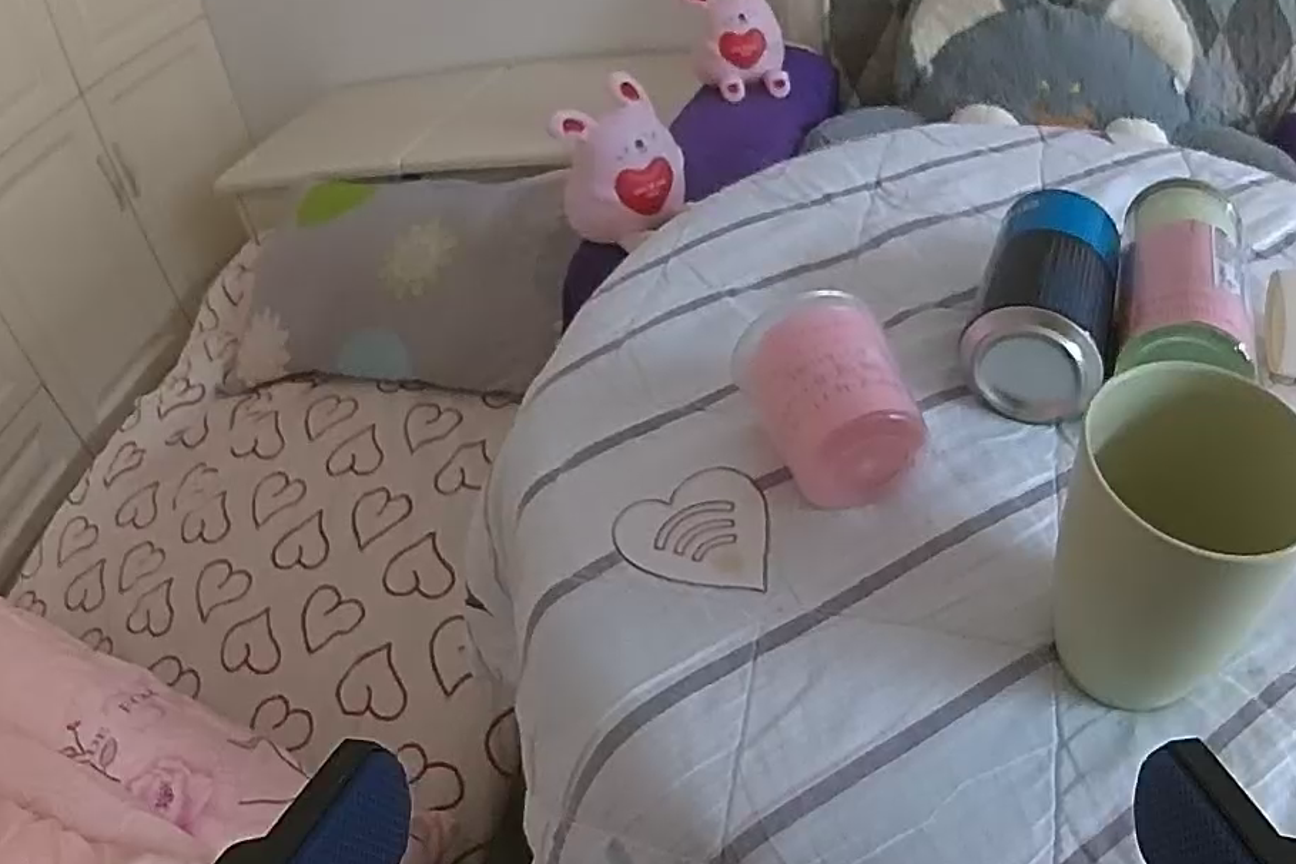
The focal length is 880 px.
Query: Reading the objects left to right like words in a sentence, does the pink jar come after or before the dark can @ <1051, 328>?
Result: before
Query: If the wrist turned the camera away from the dark can @ <1051, 328>, would it be turning left or right?
Result: left
Query: A person faces the camera. To push the pink-and-green can @ <1186, 292> toward the pink jar, which way should they slide it, their right or left?
Result: right
Query: Of the right or left border of the picture, which does the pink-and-green can @ <1186, 292> sit away from?
Result: left
